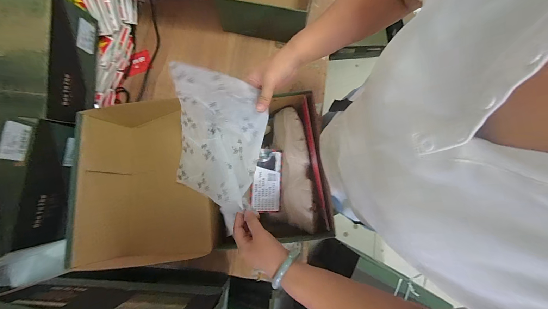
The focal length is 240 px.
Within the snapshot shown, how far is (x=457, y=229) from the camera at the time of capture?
187mm

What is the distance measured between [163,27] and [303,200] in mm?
641

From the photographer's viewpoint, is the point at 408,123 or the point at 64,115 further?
the point at 64,115

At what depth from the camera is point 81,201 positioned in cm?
51.7

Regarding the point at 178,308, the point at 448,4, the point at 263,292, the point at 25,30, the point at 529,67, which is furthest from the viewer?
the point at 263,292

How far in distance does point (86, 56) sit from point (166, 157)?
29.8 cm

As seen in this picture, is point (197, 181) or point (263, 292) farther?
point (263, 292)

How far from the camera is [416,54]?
0.22 metres

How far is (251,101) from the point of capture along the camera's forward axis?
42.8 centimetres

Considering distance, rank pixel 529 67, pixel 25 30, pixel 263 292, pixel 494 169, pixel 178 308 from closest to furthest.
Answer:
pixel 529 67, pixel 494 169, pixel 178 308, pixel 25 30, pixel 263 292

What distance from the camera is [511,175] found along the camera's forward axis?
0.16 meters

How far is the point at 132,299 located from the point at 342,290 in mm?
320

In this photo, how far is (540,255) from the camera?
147mm

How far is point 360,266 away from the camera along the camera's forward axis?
82.0 cm

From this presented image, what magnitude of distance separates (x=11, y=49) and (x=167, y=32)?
343 millimetres

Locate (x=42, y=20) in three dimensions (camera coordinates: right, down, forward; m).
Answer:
(-0.450, -0.261, 0.464)

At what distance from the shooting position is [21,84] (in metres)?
0.47

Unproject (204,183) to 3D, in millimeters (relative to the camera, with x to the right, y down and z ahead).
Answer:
(-143, 61, 490)

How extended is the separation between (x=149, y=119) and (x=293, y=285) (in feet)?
1.70

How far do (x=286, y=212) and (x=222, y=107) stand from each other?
0.26 metres

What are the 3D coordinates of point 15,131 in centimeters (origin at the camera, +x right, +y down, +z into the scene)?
(-45.4, -4.0, 41.8)

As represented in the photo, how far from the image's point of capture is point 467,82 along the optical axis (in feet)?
0.59

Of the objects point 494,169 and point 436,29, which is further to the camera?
point 436,29
